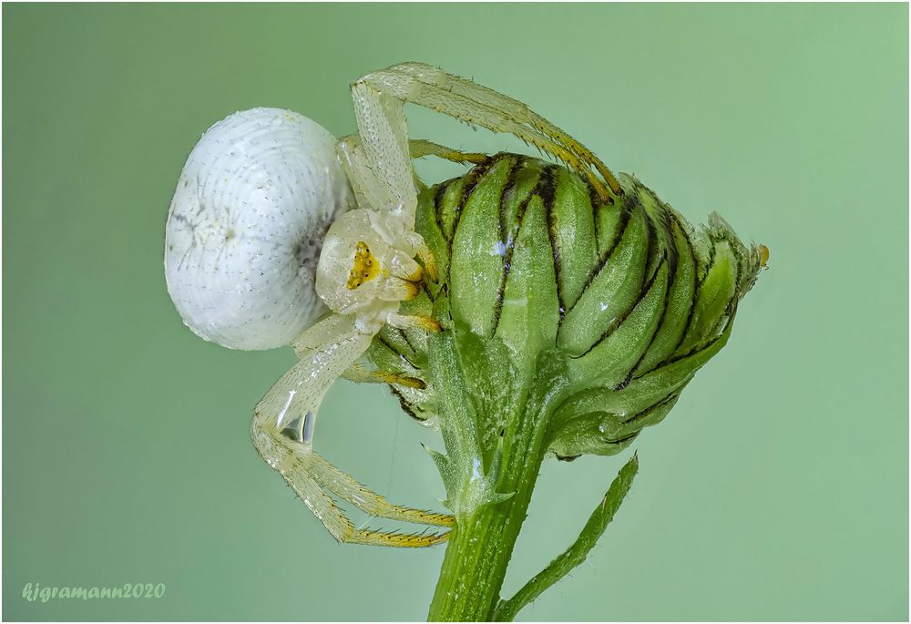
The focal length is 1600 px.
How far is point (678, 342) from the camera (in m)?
0.040
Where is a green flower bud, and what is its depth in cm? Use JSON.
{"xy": [563, 307], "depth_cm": 4.0}
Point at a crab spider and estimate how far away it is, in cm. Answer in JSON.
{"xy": [348, 267], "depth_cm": 4.2}
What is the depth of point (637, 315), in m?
0.040
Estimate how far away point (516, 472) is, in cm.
4.0
